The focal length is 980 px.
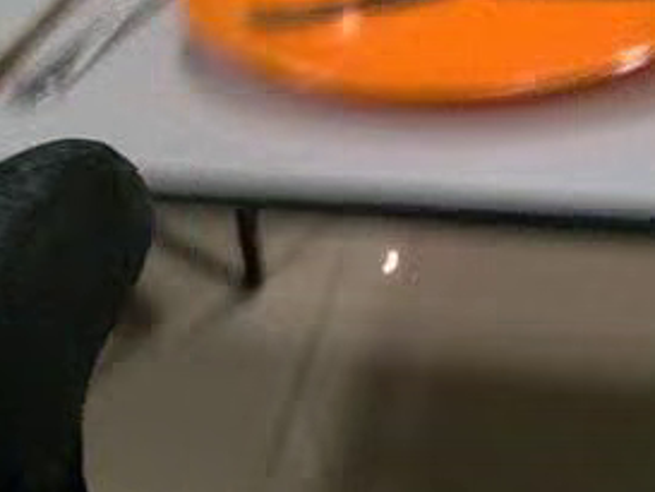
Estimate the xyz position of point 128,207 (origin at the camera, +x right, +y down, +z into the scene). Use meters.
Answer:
(-0.020, -0.004, 0.097)

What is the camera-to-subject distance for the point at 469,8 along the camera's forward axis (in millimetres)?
354

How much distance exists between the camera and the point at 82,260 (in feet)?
0.275

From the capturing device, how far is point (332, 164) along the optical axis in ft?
0.991

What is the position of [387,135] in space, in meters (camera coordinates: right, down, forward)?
(0.019, -0.035, 0.309)

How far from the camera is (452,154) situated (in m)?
0.297

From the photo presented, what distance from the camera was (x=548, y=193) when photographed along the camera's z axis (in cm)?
27.9

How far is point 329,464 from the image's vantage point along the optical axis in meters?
1.002

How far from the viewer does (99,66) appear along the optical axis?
0.365m

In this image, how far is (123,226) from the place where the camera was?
0.312 ft

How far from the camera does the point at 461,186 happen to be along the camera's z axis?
0.940 feet

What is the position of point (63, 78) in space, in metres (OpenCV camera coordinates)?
(-0.099, -0.063, 0.362)
